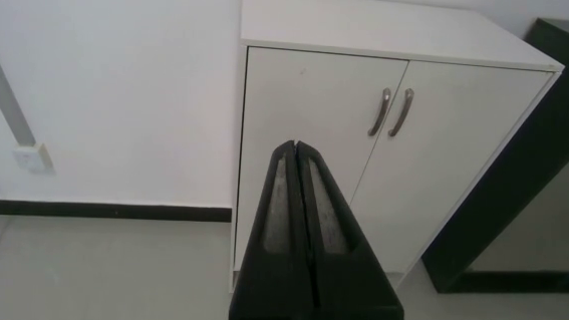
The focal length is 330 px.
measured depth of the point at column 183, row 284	40.6 in
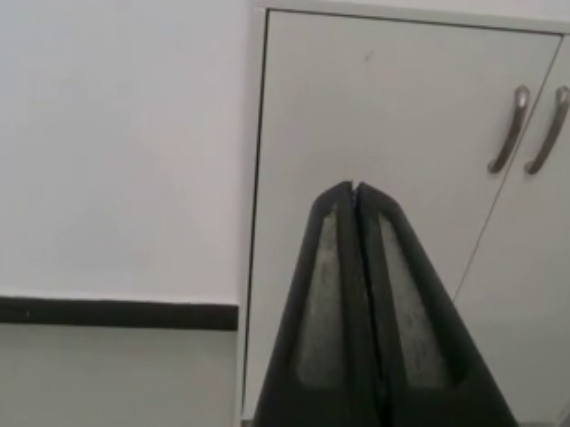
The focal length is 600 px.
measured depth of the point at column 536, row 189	25.1 in
